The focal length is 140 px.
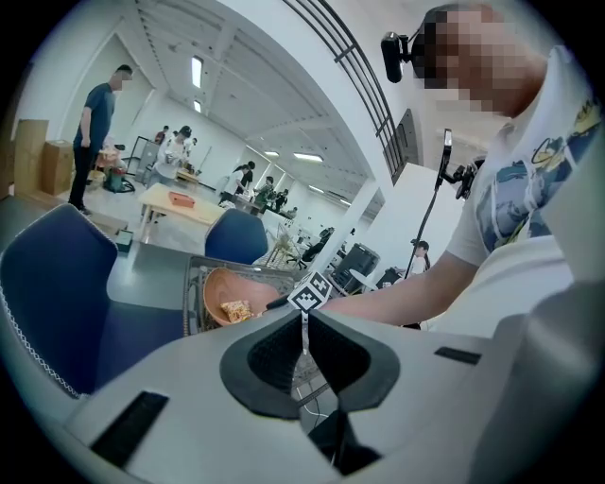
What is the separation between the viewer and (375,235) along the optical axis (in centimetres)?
322.3

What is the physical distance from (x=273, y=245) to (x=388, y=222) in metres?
2.691

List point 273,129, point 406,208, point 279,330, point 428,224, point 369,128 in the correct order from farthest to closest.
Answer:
point 273,129 → point 406,208 → point 428,224 → point 369,128 → point 279,330

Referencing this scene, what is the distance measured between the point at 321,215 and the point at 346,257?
8.909 feet

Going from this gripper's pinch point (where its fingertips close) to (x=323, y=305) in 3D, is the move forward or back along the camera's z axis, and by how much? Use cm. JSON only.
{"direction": "forward", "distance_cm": 19.6}

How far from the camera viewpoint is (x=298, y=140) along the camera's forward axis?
10.949ft

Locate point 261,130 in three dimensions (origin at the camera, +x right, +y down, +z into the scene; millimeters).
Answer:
(-1331, -3423, 3703)

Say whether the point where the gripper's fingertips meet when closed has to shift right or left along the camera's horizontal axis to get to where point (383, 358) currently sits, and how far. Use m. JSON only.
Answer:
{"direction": "right", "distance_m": 0.025}

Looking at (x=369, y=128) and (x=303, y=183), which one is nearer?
(x=369, y=128)

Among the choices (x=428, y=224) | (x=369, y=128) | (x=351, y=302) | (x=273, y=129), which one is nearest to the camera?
(x=351, y=302)

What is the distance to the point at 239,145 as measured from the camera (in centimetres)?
488.3

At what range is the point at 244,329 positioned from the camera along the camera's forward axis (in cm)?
7.2

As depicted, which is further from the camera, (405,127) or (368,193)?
(405,127)

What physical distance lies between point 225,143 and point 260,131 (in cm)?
190.5

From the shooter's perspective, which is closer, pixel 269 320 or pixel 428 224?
pixel 269 320

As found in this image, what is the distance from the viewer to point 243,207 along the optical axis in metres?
3.793

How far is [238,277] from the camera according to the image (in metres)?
0.493

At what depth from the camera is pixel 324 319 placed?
0.282 ft

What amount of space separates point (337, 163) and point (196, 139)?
203.83 inches

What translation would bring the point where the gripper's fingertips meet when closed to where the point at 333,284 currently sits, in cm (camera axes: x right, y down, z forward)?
(60.1, 85.7, 278.7)

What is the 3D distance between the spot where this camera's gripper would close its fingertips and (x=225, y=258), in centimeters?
91.9

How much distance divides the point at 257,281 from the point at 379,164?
3.080 metres

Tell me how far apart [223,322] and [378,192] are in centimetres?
366.7

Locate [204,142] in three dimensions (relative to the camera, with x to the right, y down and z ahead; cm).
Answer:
(-375.0, -372.3, 410.3)

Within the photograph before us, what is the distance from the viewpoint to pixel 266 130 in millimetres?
3548

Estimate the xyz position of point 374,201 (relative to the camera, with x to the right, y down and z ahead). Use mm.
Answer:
(1971, -1092, 3685)

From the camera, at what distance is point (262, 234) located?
1.037 m
